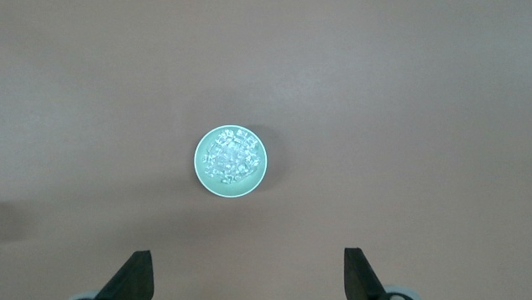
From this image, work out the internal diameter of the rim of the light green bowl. 0.122 metres
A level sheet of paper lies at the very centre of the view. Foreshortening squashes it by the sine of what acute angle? 85 degrees
